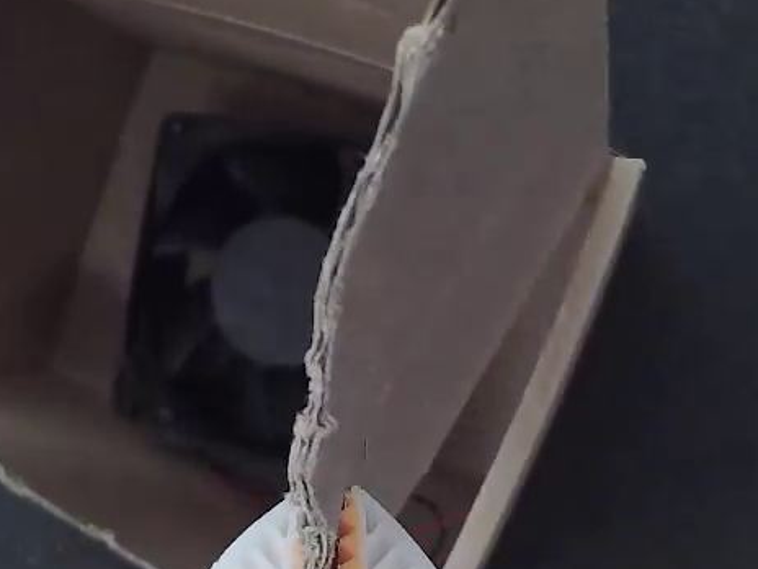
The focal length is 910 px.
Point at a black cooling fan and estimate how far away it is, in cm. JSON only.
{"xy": [245, 198], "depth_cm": 26.0}
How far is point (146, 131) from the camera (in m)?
0.29
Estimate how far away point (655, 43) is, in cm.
24.1
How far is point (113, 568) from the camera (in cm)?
30.8
